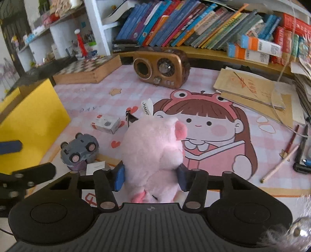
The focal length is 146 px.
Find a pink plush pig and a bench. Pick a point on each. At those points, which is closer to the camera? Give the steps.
Pink plush pig: pixel (153, 147), depth ≈ 12.0 cm
Bench: pixel (223, 108), depth ≈ 26.3 cm
Comparison: 12.0 < 26.3
Answer: pink plush pig
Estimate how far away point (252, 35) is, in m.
0.308
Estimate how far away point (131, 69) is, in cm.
45.7
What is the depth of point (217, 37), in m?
0.377
